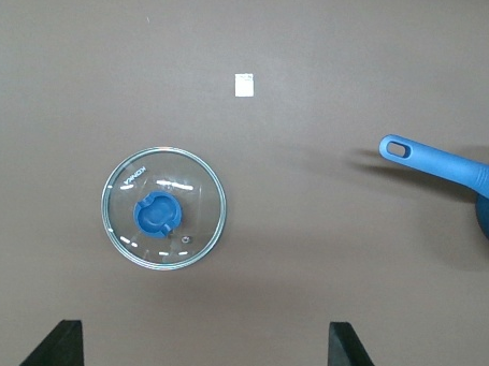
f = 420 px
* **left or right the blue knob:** Left
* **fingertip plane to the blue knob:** 37.2cm
